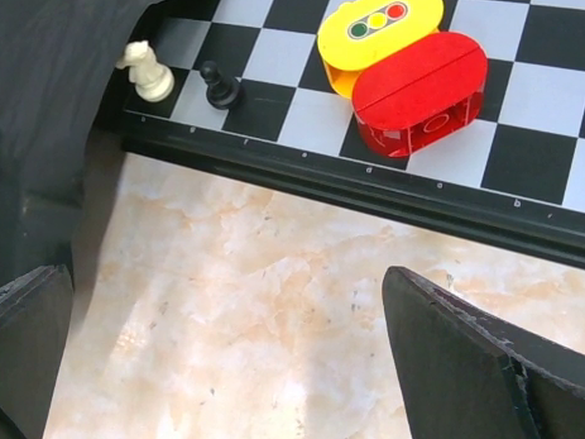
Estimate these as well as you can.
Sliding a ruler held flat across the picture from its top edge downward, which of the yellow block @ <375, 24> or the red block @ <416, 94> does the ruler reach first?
The yellow block.

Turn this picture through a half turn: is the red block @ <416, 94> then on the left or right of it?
Left.

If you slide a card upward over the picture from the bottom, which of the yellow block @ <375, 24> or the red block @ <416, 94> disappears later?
The yellow block.

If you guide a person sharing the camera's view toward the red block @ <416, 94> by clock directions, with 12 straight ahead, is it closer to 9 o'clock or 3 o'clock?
3 o'clock.

